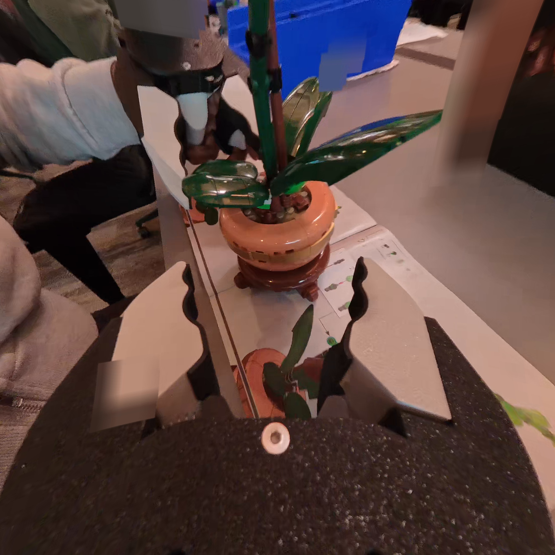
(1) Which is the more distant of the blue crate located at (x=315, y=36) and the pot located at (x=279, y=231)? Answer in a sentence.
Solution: Of the blue crate located at (x=315, y=36) and the pot located at (x=279, y=231), the camera is farther from the blue crate.
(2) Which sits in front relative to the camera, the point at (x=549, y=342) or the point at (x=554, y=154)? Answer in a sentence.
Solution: Comparing the point at (x=549, y=342) and the point at (x=554, y=154), the smaller distance from the camera belongs to the point at (x=549, y=342).
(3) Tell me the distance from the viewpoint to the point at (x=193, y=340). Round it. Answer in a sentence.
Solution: From the lens, the point at (x=193, y=340) is about 8 centimeters away.
